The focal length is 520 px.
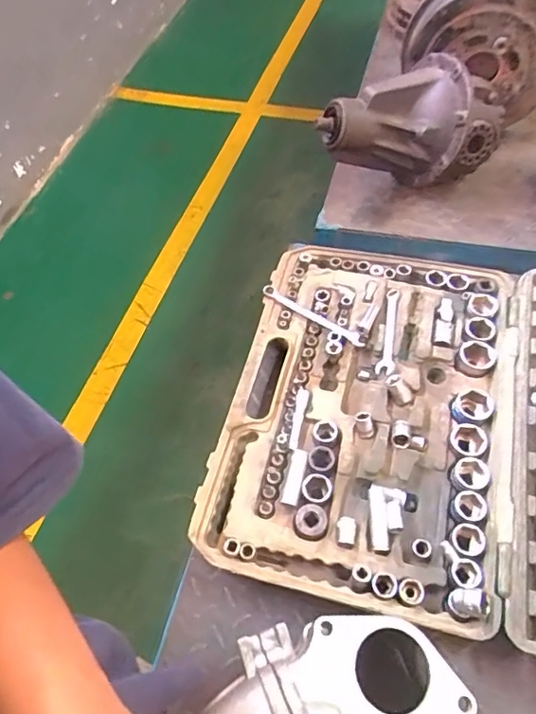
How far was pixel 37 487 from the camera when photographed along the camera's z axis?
307 millimetres

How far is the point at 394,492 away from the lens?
0.59m

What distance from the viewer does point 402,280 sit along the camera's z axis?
74.8 centimetres

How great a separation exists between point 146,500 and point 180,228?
0.99 m

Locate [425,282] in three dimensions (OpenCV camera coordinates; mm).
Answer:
(224, -106, 745)

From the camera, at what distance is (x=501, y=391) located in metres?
0.64

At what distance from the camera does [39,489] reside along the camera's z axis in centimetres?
30.8

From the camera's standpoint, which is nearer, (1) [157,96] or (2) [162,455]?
(2) [162,455]

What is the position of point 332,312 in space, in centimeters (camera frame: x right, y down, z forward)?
(9.0, -6.2, 72.4)

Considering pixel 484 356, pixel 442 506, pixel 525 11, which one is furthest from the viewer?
pixel 525 11

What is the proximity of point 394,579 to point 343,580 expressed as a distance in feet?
0.18

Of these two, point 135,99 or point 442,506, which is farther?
point 135,99

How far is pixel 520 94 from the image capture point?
2.930ft

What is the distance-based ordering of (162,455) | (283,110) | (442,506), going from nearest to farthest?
1. (442,506)
2. (162,455)
3. (283,110)

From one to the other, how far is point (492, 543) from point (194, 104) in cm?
211.9

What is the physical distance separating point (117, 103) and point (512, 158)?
1.92 metres

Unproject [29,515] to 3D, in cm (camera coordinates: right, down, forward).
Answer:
(-13.9, 9.3, 30.6)

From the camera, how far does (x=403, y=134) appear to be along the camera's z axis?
815 millimetres

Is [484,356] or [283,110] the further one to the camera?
[283,110]

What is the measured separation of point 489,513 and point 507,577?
64 millimetres

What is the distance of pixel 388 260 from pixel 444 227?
0.17 metres

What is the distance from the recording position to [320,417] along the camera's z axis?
634mm

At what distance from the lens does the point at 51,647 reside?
9.81 inches
